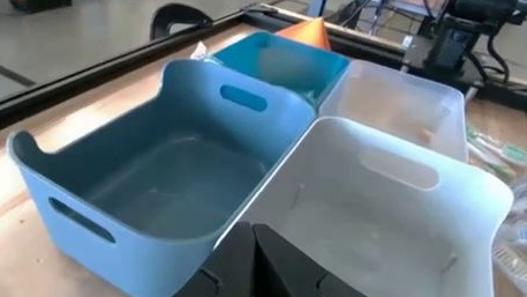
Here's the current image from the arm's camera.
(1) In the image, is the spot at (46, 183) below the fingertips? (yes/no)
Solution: no
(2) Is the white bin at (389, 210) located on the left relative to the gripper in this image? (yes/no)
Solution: no
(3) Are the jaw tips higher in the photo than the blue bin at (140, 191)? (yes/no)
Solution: no
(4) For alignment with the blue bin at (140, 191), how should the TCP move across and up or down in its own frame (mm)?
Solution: 74 left, then 59 down
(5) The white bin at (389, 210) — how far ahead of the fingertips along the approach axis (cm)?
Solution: 18.0
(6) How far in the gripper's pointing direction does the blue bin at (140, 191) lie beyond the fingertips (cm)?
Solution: 19.3
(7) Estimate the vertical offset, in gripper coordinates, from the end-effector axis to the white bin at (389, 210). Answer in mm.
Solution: 70 down
